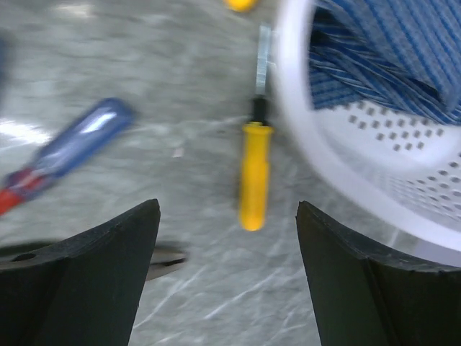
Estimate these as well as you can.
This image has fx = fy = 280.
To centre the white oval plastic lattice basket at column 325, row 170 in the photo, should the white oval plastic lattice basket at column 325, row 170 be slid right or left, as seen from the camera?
left
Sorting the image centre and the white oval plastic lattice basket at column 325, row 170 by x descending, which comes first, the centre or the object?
the object
